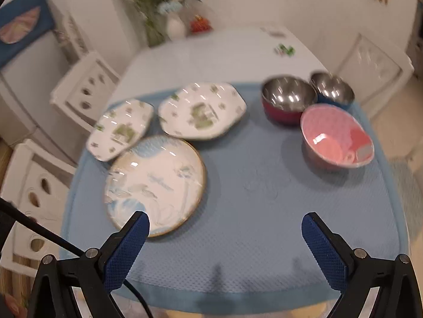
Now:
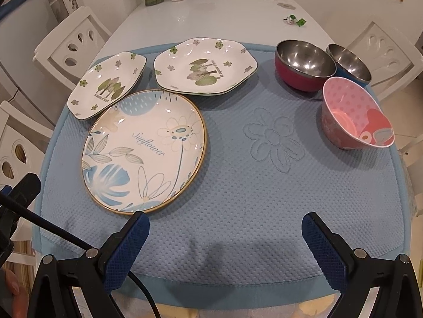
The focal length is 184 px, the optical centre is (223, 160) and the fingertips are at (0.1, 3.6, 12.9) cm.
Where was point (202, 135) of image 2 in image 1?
[201, 173]
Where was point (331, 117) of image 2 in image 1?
[309, 146]
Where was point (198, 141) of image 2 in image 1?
[199, 178]
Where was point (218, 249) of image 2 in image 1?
[217, 263]
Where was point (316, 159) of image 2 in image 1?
[301, 184]
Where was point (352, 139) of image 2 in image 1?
[328, 163]
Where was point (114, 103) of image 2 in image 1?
[129, 147]
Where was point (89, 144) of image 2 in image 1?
[110, 182]
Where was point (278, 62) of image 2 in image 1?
[264, 101]
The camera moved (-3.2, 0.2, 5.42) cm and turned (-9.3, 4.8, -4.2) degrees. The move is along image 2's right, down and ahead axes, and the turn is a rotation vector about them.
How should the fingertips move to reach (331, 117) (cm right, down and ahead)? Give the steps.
In image 1: (309, 146)
Lens distortion: too large to triangulate
Depth ≈ 21.3 cm
Right of the camera ≈ 14.6 cm
Down from the camera ≈ -5.8 cm
Offset = (right, down, depth) - fingertips = (14.6, -5.8, 21.3) - (0.1, 3.6, 12.9) = (14.5, -9.4, 8.4) cm
Between the fingers? no
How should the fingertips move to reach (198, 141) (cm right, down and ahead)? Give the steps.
In image 1: (199, 178)
Lens distortion: small
Corrected for the turn = (199, 178) rotated by (9.3, -4.8, 4.2) degrees = (183, 146)
Shift in x = 183 - 198 = -15 px
Pixels from centre = 183 - 223 = -40 px
Depth = (focal length * move right - pixels from centre * move ahead) / shift = (184 * (-3.2) - (-40) * 5.42) / (-15) = (-588.8 - (-216.8)) / (-15) = -372 / (-15) = 24.8 cm
Right of the camera = (x - centre x) * depth / focal length = (198 - 223) * 24.8 / 184 = -3.4 cm
Down from the camera = (y - centre y) * depth / focal length = (141 - 160) * 24.8 / 184 = -2.6 cm
Offset = (right, down, depth) - fingertips = (-3.4, -2.6, 24.8) - (0.1, 3.6, 12.9) = (-3.5, -6.2, 11.9) cm
Between the fingers? no
